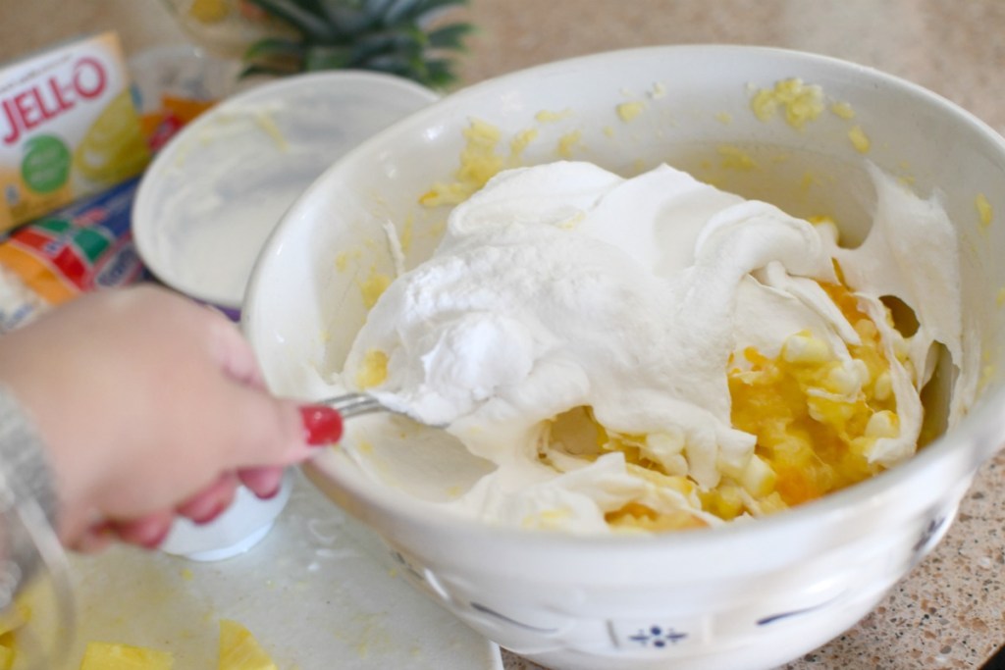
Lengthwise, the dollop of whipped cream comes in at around 200 millimetres.
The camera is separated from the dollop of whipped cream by 450 millimetres.
